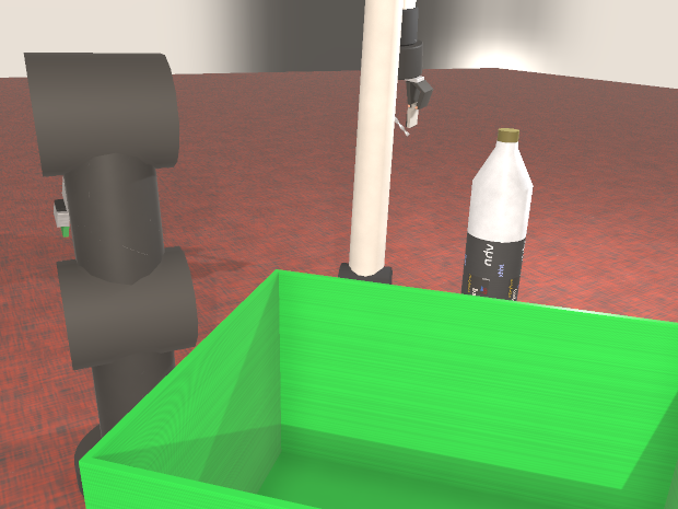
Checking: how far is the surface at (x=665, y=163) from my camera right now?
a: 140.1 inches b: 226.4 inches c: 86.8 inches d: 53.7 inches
c: 86.8 inches
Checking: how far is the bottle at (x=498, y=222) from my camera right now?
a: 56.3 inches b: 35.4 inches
b: 35.4 inches
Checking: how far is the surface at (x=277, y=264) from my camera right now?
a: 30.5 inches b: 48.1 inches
b: 48.1 inches
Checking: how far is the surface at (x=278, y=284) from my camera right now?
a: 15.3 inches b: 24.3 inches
b: 24.3 inches
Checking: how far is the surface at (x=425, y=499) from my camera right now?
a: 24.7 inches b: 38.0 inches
a: 24.7 inches
